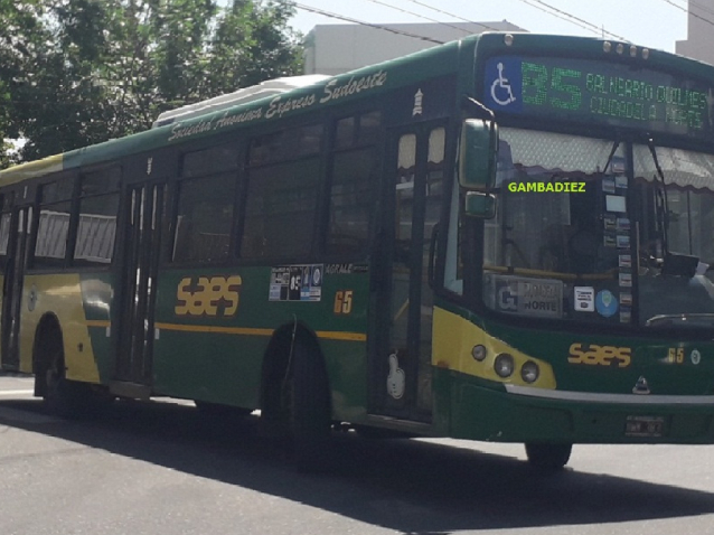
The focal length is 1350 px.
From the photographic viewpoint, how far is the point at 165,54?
3430cm

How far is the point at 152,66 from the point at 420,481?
25.4 meters

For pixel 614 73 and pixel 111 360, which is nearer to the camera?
pixel 614 73

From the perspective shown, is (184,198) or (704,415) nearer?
(704,415)

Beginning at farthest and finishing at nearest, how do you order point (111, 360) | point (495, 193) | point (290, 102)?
point (111, 360), point (290, 102), point (495, 193)

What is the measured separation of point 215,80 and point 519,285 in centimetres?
2737

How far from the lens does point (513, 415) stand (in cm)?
882

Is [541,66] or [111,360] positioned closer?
[541,66]

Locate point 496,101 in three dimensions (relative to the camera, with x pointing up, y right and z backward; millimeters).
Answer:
(1134, 951, -9182)

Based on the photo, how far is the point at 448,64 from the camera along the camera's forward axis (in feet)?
31.1

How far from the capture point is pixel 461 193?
911cm

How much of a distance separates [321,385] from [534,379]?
224cm

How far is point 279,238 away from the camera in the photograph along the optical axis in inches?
447

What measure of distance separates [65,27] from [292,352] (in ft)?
75.3

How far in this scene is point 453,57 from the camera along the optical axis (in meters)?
9.43

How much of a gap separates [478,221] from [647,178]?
1372 millimetres

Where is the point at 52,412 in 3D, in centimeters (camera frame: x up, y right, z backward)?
(-168, -353, -1566)

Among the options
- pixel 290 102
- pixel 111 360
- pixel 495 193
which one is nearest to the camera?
pixel 495 193

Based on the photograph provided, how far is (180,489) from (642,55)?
15.1ft

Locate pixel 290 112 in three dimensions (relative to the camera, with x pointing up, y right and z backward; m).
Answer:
(1.31, -0.56, -11.37)

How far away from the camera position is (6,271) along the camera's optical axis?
17.2 metres

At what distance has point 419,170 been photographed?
9651 millimetres

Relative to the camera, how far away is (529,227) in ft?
29.7
